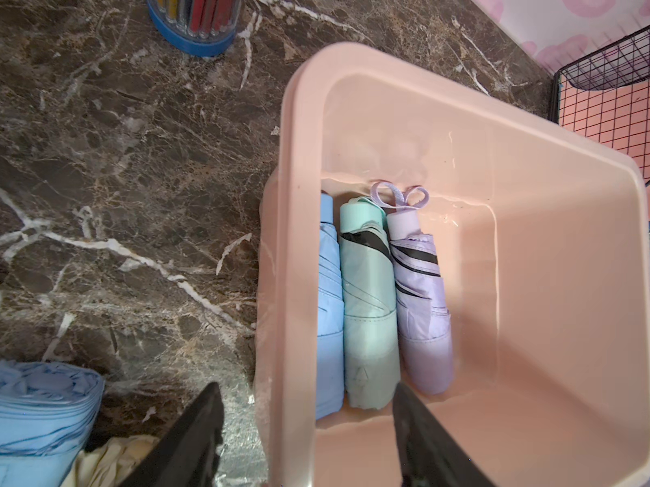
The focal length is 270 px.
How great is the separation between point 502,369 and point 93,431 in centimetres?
35.3

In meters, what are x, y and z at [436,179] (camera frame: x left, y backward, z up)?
(-0.095, -0.243, 0.052)

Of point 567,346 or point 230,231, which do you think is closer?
point 230,231

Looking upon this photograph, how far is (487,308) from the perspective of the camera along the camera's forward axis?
308 millimetres

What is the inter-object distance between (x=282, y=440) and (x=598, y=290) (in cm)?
27.5

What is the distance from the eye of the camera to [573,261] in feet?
0.814

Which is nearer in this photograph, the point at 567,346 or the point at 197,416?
the point at 197,416

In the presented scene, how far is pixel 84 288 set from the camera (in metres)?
0.176

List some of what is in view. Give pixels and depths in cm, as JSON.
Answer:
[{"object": "lilac umbrella", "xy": [421, 304], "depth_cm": 24.2}, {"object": "storage box", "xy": [292, 253], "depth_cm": 9.0}, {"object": "powder-blue umbrella", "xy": [330, 304], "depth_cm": 20.8}, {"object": "mint umbrella", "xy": [367, 304], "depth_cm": 21.5}]

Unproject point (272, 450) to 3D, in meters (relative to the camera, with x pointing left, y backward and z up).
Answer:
(0.017, -0.088, -0.063)

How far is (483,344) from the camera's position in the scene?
0.303 meters

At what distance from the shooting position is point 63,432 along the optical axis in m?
0.138

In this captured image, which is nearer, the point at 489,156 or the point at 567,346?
the point at 489,156

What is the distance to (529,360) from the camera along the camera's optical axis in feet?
0.892

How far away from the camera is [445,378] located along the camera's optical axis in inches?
9.97

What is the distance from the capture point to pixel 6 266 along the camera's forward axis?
158 mm

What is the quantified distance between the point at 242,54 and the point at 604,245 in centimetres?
33.2

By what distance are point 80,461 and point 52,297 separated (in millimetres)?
95
